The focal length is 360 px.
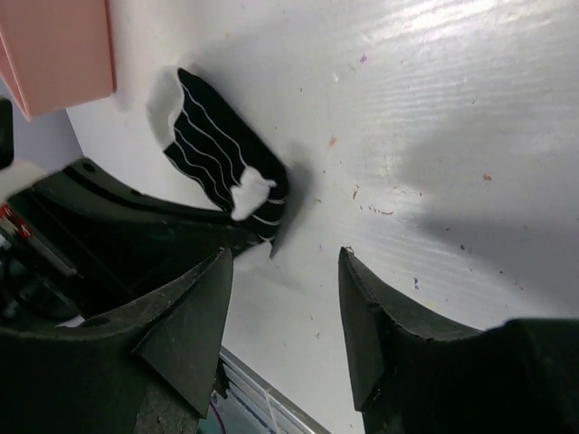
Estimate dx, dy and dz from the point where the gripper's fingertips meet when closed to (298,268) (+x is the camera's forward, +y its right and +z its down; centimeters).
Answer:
(9.0, 0.6, 1.7)

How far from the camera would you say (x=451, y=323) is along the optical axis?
0.251ft

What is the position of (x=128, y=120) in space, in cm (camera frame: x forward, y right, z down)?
(38.3, -18.3, -10.3)

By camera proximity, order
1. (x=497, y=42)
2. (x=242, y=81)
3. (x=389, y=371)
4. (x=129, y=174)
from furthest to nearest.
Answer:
(x=129, y=174) → (x=242, y=81) → (x=497, y=42) → (x=389, y=371)

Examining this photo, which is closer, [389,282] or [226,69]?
[389,282]

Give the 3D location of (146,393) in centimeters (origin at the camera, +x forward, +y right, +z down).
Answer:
(6.7, -2.9, 3.4)

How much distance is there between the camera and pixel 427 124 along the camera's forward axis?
0.13 m

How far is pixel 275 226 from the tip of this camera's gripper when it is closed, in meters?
0.07

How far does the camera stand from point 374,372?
0.08m

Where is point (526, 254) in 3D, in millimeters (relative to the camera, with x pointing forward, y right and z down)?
(125, 82, 14)

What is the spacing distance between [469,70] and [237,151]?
5.34 inches

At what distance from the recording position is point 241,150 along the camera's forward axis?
212 millimetres

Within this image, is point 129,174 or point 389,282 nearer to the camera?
point 389,282

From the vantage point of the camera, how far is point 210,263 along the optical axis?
0.405 ft

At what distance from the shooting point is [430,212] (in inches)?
5.82

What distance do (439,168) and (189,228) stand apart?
0.457ft

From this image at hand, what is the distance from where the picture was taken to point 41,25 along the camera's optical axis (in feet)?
0.91

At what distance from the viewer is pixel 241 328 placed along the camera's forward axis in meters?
0.36

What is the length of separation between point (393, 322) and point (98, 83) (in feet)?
1.26

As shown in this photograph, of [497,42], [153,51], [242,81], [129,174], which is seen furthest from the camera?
[129,174]

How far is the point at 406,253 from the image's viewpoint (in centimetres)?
16.6

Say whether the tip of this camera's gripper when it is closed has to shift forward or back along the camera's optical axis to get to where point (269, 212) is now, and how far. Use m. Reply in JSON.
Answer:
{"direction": "forward", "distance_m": 0.056}

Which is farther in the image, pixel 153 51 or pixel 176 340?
pixel 153 51

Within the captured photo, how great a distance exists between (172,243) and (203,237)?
0.061 ft

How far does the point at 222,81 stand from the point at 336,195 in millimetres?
108

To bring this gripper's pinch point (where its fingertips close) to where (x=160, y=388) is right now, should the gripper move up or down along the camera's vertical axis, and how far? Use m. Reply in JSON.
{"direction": "down", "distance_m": 0.018}
